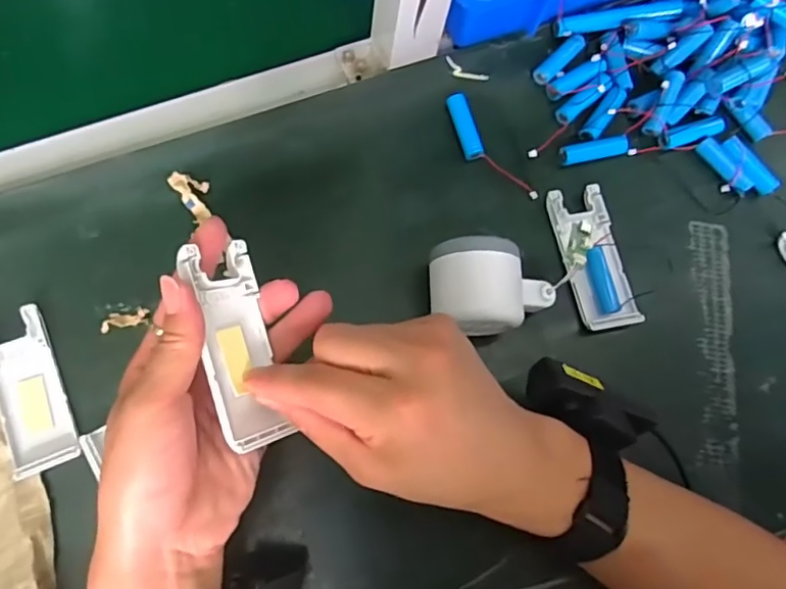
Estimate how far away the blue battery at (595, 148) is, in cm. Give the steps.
Endpoints: (561, 157), (629, 143)
Real size ≈ 5.2 cm
Size in the image = √((629 − 561)² + (157 − 143)²) = 69 px
Focal length ≈ 570 px
Distance = focal length × real size ÷ size in the image = 570 × 5.2 ÷ 69 = 43.0 cm
